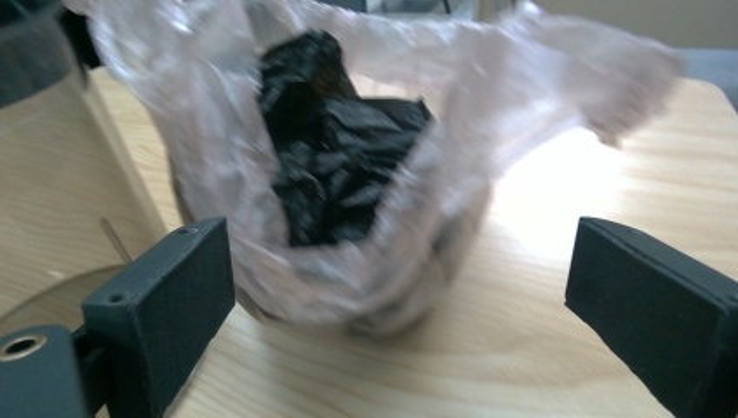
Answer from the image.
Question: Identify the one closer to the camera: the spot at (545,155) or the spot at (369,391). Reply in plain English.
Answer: For the spot at (545,155) versus the spot at (369,391), closer to the camera is the spot at (369,391).

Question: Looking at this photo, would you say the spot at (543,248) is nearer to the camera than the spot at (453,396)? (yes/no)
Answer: No.

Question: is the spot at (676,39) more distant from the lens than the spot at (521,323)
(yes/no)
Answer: Yes.

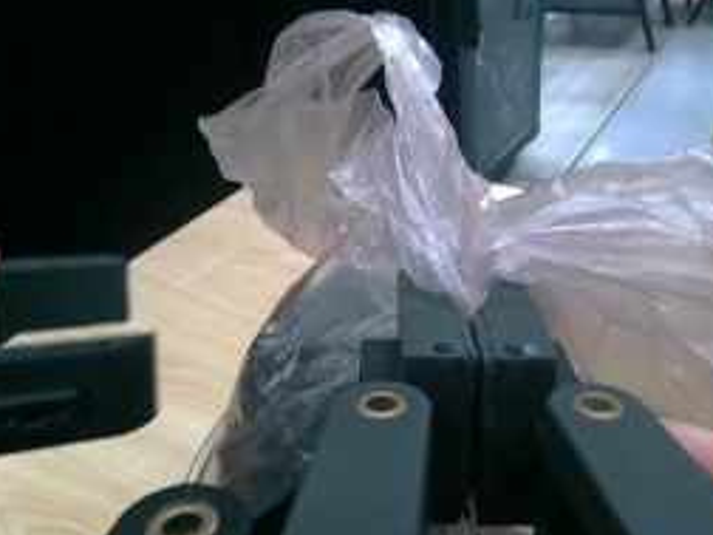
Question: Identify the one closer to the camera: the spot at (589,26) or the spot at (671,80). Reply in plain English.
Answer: For the spot at (589,26) versus the spot at (671,80), closer to the camera is the spot at (671,80).

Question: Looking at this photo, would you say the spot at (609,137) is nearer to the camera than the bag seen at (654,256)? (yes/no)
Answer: No.

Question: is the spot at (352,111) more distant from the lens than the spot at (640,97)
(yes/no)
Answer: No.

